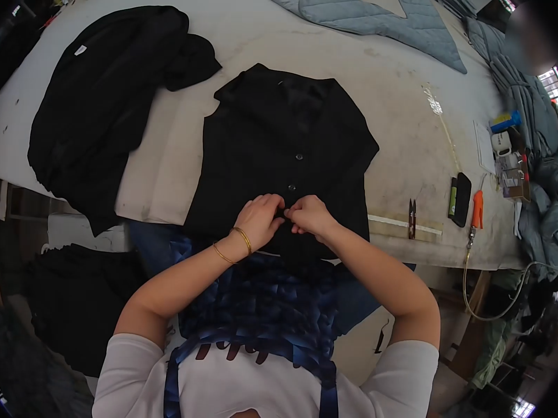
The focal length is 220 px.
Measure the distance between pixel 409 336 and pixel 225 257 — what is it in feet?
1.02

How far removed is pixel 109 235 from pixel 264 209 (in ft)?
1.54

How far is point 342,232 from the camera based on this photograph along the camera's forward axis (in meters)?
0.33

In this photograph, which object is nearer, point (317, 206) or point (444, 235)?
point (317, 206)

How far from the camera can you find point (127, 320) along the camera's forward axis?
228 millimetres

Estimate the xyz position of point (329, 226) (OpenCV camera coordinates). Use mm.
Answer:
(81, 28, 337)

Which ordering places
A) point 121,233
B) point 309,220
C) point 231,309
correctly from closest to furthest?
point 309,220
point 231,309
point 121,233

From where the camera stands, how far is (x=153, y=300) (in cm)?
26.6

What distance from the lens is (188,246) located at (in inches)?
18.60

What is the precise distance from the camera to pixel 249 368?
192 millimetres

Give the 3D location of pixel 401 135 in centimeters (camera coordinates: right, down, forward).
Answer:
(33.2, -19.8, 48.9)

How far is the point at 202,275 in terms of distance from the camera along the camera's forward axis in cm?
32.3

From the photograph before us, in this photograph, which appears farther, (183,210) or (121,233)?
(121,233)

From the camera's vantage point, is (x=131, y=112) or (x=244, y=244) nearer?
(x=244, y=244)

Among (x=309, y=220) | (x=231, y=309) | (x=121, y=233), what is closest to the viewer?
(x=309, y=220)

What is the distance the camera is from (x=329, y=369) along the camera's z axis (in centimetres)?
20.1

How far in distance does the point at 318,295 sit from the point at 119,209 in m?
0.52

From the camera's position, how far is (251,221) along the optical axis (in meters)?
0.37

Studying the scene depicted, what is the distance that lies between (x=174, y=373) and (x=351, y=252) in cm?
29.6

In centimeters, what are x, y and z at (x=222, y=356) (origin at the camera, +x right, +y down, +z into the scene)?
(-6.4, 17.1, 19.9)

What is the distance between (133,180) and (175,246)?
0.596 ft

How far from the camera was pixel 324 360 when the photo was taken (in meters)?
0.22

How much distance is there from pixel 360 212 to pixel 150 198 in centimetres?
46.1
